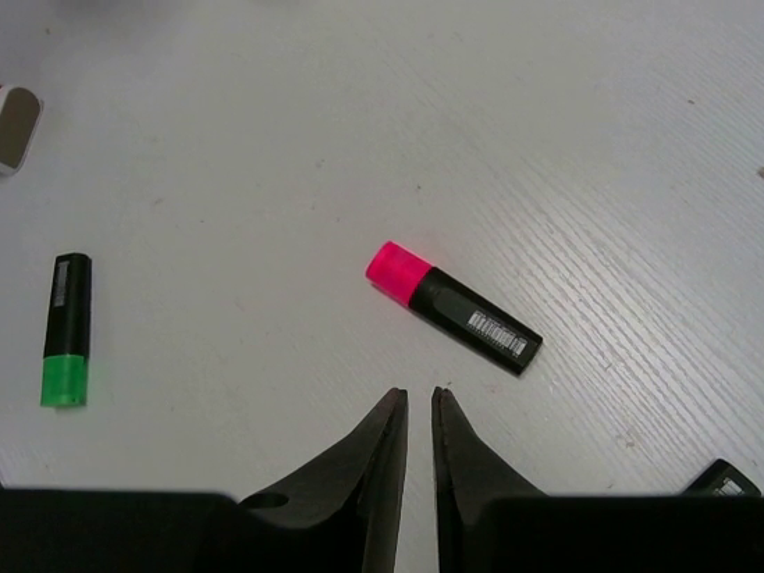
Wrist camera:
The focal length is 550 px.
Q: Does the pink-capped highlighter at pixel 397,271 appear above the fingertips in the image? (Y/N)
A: Y.
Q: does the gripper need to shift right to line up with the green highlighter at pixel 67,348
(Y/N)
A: N
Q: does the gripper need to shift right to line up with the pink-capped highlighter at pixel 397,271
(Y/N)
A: N
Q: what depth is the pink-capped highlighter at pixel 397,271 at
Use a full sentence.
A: The scene depth at the pink-capped highlighter at pixel 397,271 is 12.0 in.
